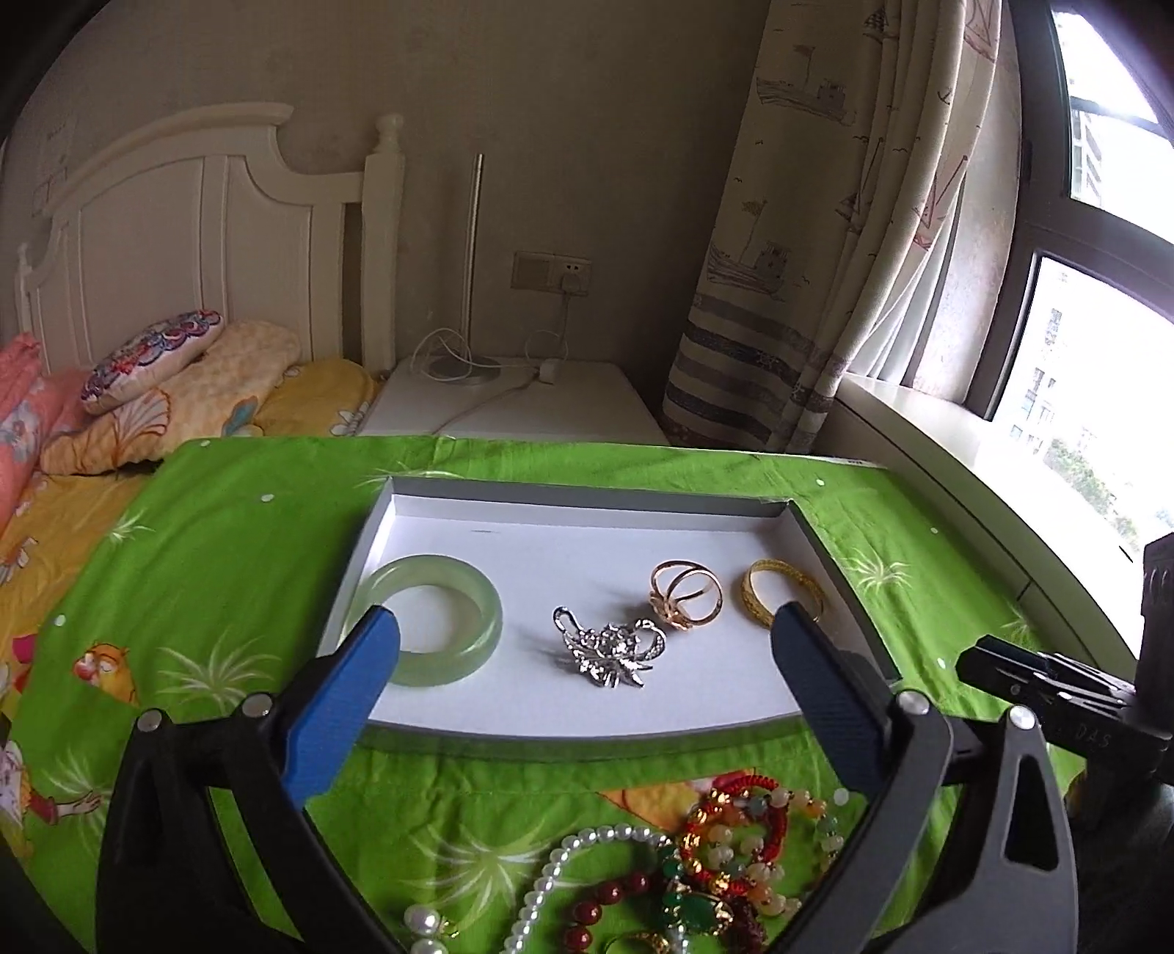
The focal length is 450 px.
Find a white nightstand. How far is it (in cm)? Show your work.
Pixel: (588, 402)
Edges: (378, 395), (643, 403)
Size in the image = √((643 - 378)² + (403 - 395)²) = 265 px
True size ≈ 51.4 cm
Depth = focal length · true size / size in the image = 450 · 51.4 / 265 = 87.3 cm
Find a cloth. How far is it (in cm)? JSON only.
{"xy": [213, 601], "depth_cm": 19.5}
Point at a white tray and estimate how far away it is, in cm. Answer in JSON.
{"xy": [580, 548], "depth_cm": 28.8}
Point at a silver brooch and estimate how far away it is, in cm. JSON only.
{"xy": [605, 654], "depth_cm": 21.1}
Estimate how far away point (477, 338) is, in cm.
97.8
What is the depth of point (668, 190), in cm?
85.1
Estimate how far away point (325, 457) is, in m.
0.330
